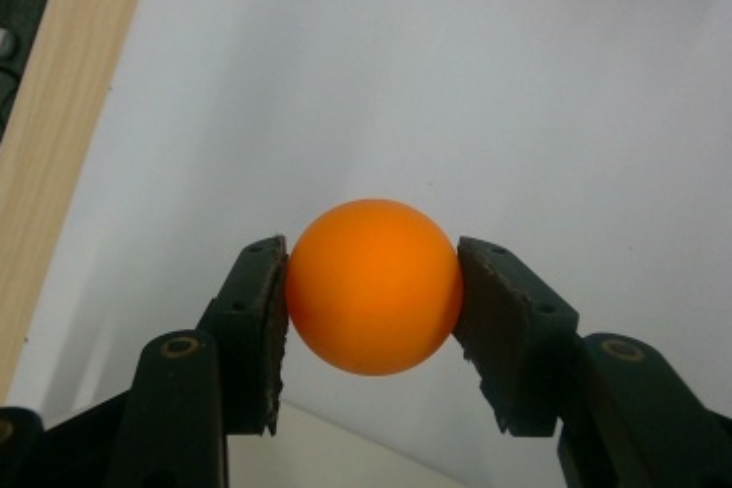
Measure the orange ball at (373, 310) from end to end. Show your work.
Physical size ≈ 3.4 cm
Opposite edges: (373, 200), (373, 375)
Apparent size = 375 - 200 = 175 px
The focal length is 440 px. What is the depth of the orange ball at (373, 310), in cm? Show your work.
Depth = focal length * physical size / apparent size = 440 * 3.4 / 175 = 8.5 cm
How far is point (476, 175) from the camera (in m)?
0.284
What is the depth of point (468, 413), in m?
0.282
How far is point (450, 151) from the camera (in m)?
0.287
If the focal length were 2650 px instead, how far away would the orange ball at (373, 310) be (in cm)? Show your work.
Depth = focal length * physical size / apparent size = 2650 * 3.4 / 175 = 51.5 cm
